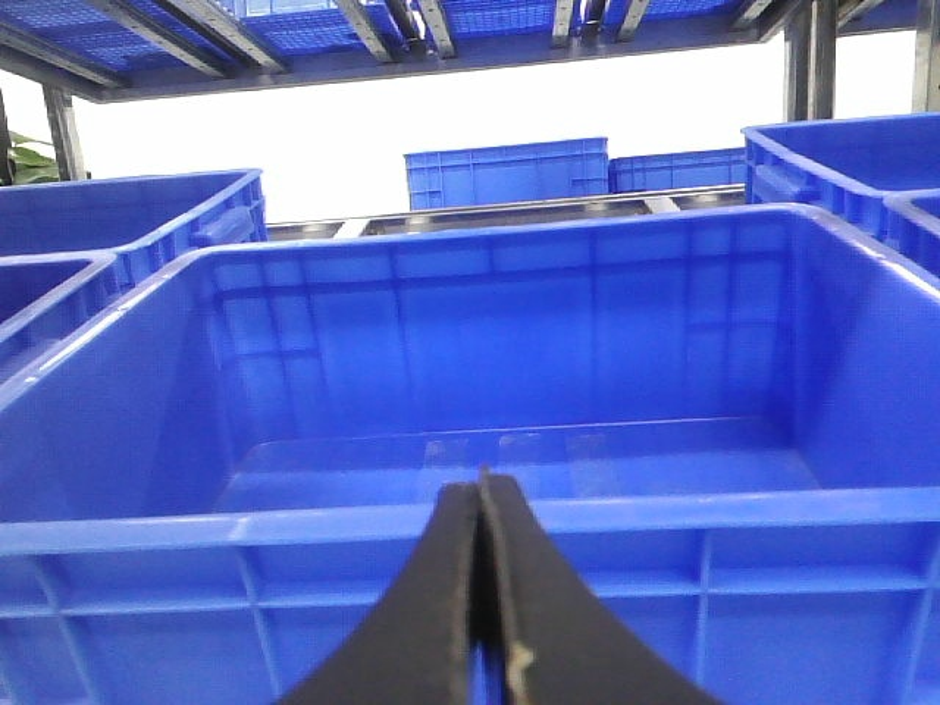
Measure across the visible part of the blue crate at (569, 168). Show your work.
Physical size ~ 42.5 cm
Opposite edges: (408, 182), (608, 165)
Apparent size = sqrt((608 - 408)**2 + (182 - 165)**2) = 201 px
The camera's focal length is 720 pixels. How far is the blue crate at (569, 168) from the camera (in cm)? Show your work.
Distance = focal length * physical size / apparent size = 720 * 42.5 / 201 = 152.2 cm
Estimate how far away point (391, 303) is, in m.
0.519
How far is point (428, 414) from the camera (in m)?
0.555
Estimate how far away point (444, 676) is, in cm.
6.5
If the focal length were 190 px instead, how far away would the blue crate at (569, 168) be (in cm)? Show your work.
Distance = focal length * physical size / apparent size = 190 * 42.5 / 201 = 40.2 cm
